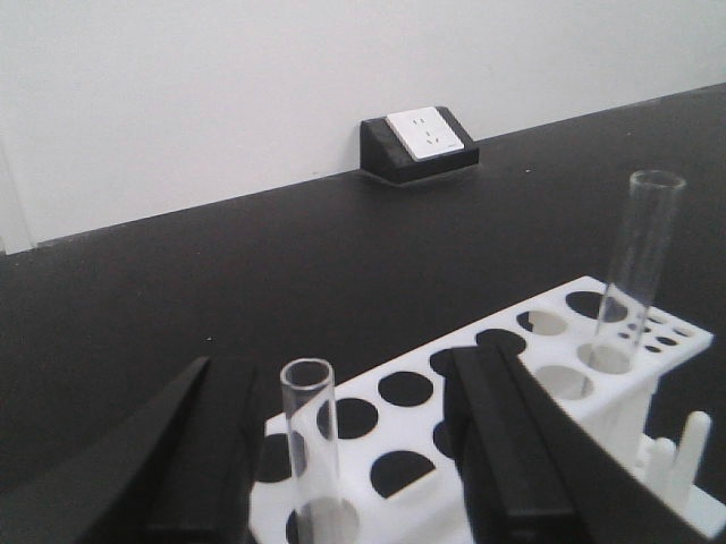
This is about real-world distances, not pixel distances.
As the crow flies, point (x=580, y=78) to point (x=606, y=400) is 890 millimeters.
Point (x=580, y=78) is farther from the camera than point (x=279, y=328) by 540 millimeters.
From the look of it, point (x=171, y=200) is 663 millimeters from the camera.
